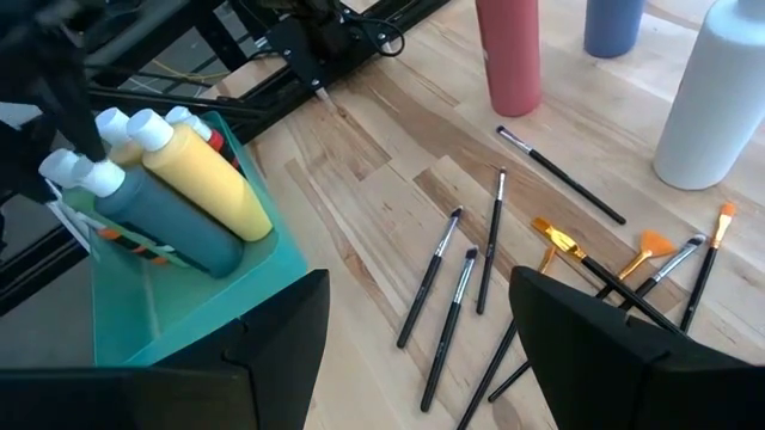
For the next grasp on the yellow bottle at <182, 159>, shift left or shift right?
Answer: left
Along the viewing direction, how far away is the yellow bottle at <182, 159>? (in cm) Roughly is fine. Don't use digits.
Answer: thirty-two centimetres
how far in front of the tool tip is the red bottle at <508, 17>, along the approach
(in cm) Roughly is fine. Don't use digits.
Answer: twenty-five centimetres
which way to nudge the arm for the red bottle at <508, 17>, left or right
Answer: right
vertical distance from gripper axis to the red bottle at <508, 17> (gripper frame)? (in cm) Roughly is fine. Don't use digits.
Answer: ten centimetres up
